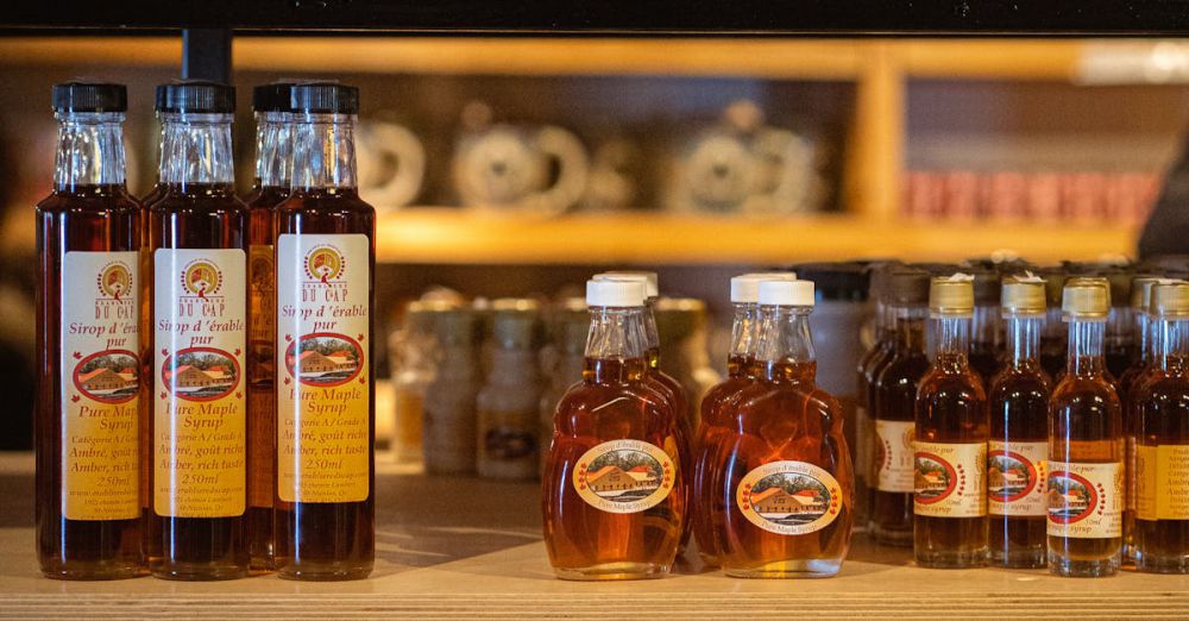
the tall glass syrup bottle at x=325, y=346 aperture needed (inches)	1.7
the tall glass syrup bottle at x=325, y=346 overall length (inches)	9.3
